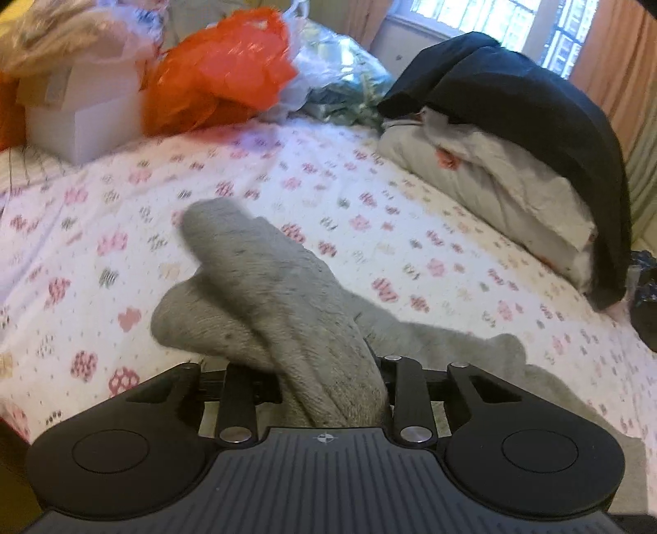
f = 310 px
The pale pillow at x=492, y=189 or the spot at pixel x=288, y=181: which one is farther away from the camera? The pale pillow at x=492, y=189.
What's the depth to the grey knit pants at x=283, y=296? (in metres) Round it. 0.10 m.
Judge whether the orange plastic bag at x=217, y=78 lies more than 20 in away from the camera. No.
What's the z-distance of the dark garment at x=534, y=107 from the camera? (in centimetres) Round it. 42 cm.
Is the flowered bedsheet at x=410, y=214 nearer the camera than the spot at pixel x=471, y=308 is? No.
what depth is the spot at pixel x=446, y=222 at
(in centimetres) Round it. 47 cm.
